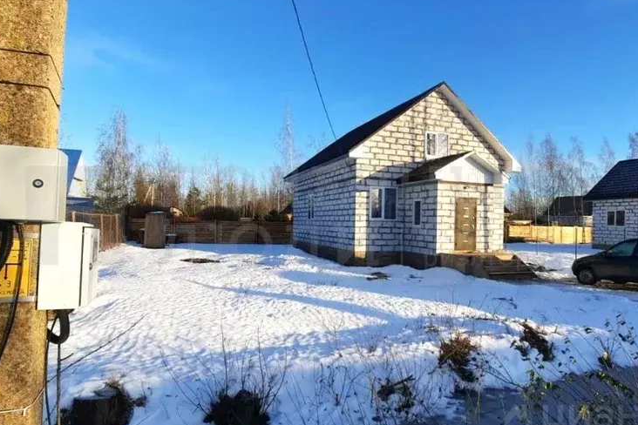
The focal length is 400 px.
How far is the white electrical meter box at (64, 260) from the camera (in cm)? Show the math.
Opposite edges: (68, 221), (68, 309)
Real span ≈ 38.1 cm
Span in pixels = 309 - 221 = 88 px
Depth = focal length · real span / span in pixels = 400 · 38.1 / 88 = 173.2 cm
